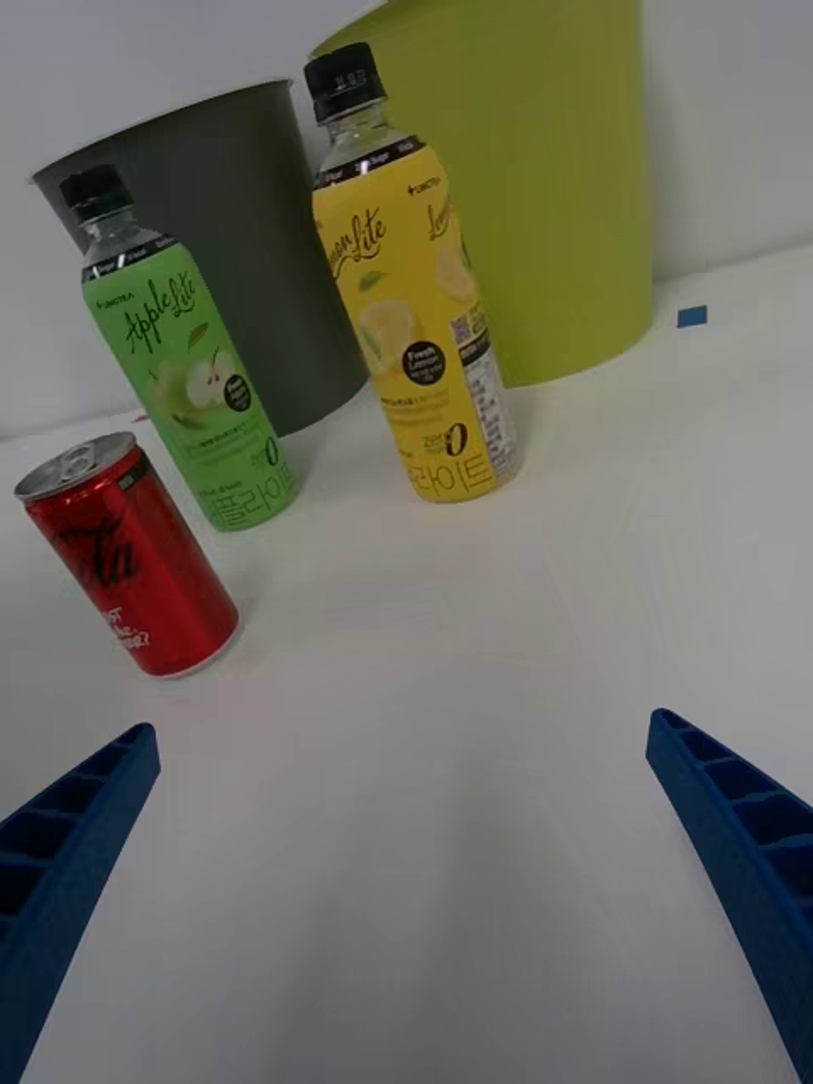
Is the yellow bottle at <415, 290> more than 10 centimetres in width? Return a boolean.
False
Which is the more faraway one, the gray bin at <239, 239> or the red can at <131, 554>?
gray bin
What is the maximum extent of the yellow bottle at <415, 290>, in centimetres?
20.7
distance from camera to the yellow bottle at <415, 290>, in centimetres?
29.7
